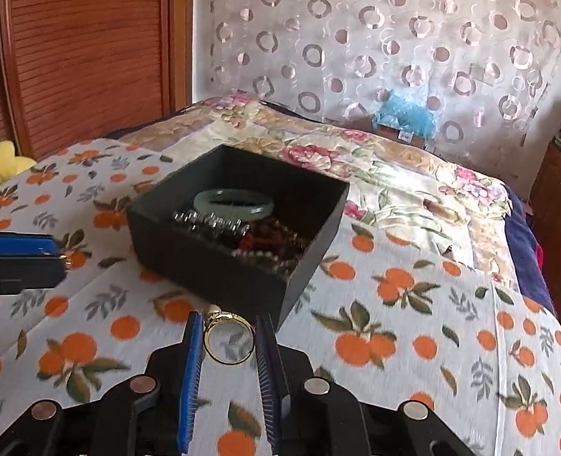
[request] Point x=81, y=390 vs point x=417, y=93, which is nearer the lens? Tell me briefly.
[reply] Point x=81, y=390 is closer.
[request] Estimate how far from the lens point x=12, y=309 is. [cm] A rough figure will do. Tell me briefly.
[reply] That's 18 centimeters.
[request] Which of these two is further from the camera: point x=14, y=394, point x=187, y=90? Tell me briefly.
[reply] I think point x=187, y=90.
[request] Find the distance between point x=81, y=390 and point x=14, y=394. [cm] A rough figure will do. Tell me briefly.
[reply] Just about 5 centimeters.
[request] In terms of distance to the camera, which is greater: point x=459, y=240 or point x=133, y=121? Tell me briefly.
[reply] Point x=133, y=121, by depth.
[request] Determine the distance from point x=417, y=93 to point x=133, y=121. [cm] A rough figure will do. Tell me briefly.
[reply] About 161 centimeters.
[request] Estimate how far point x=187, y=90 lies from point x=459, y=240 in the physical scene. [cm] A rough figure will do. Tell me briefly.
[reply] My estimate is 209 centimeters.
